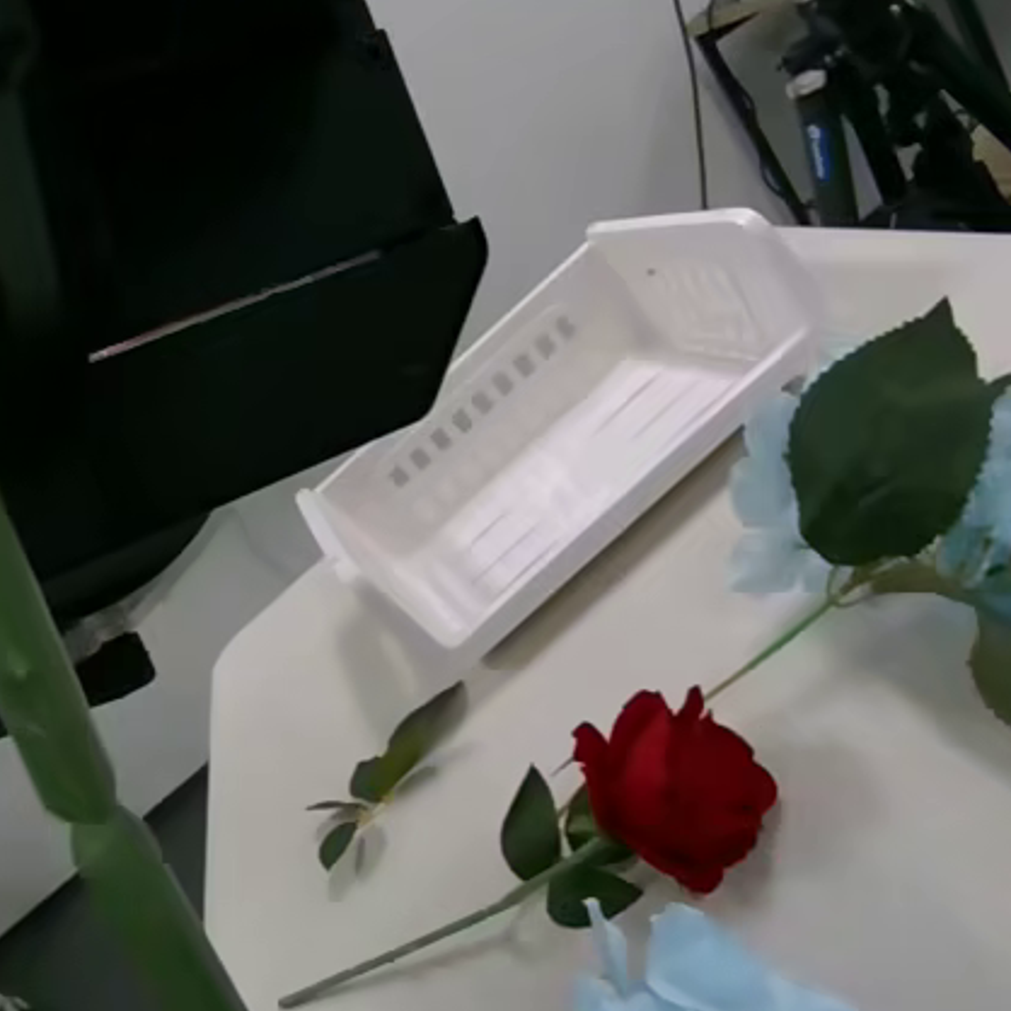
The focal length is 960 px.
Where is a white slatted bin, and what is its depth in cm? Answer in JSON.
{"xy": [579, 422], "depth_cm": 83.7}
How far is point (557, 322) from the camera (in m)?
0.840
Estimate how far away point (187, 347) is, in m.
0.101
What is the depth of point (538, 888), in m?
0.467
